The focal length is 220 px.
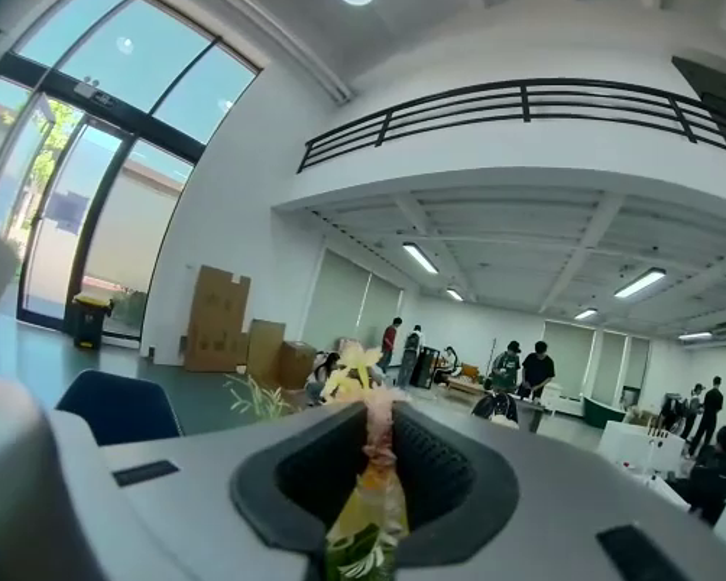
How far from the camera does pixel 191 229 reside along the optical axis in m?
2.35

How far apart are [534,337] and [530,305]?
0.82 m

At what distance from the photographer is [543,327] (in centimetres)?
431.1

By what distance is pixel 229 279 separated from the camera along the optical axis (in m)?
2.63

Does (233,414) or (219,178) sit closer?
(233,414)

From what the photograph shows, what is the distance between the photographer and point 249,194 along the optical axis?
2.82 m

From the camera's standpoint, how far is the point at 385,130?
2.23 metres

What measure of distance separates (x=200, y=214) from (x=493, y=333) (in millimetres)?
6357

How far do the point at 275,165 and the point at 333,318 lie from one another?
302.4cm

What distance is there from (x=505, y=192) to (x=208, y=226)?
344.2 cm

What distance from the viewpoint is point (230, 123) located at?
2379mm

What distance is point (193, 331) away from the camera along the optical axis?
229.2 centimetres

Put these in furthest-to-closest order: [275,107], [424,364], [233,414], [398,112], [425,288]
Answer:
[425,288] > [424,364] > [275,107] > [398,112] > [233,414]

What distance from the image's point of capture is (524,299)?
4.47 meters

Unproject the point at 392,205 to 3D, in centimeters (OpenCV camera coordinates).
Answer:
(37.1, -110.0, 270.7)

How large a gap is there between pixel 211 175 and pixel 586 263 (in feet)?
17.02

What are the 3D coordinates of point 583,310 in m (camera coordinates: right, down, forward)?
(4.805, 0.388, 3.398)

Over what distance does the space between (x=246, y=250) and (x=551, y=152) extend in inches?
137.79

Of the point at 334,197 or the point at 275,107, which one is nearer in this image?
the point at 334,197

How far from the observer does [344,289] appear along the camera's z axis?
4697mm

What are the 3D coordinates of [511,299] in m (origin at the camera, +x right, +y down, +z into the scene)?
(3.711, 0.215, 4.745)

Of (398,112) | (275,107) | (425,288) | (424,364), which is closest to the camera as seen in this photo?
(398,112)

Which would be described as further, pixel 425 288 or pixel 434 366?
pixel 425 288
